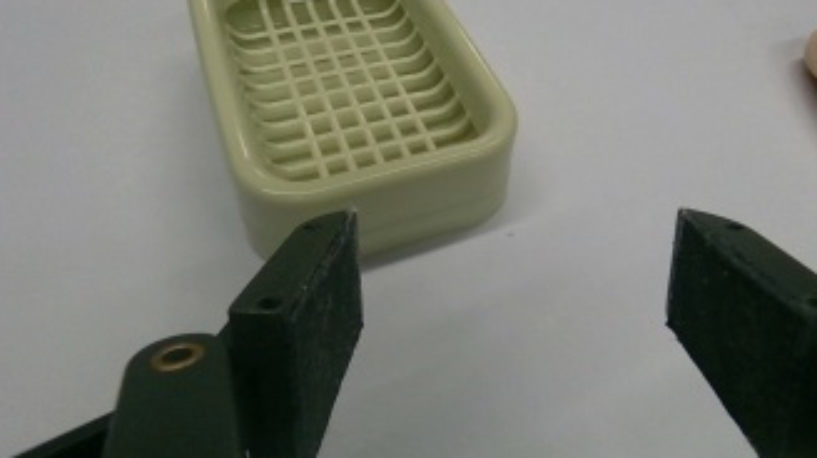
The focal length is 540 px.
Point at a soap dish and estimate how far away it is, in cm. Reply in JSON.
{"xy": [354, 93], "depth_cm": 18.7}
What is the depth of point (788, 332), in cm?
7.0
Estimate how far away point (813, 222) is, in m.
0.191
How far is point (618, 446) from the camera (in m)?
0.140
